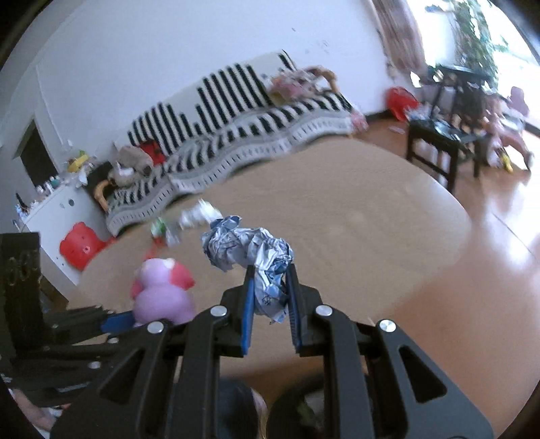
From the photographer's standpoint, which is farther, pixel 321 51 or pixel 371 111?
pixel 371 111

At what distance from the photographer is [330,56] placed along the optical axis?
53.97 inches

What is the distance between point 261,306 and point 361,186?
1.073ft

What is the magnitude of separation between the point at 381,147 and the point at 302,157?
1199mm

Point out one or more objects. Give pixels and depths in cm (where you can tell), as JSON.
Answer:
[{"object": "dark side table", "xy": [446, 138]}, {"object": "black-and-white striped sofa", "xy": [236, 115], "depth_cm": 134.1}]

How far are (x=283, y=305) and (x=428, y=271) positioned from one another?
0.20 meters

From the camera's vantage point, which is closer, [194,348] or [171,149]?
[194,348]

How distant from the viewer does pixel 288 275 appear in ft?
0.38

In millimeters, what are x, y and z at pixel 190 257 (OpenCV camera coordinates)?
(-160, 73, 390)

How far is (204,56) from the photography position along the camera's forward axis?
1199 mm

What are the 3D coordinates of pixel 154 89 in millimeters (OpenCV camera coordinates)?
(-949, -1073, 1240)

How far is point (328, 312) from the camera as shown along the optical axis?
8.2 cm

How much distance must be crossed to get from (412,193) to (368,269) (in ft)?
0.58

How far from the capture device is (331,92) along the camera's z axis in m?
1.00

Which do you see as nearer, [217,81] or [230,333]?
[230,333]

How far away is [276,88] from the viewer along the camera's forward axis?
118.5 centimetres

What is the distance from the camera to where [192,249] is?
0.41 metres

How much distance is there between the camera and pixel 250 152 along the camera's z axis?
3.303 ft
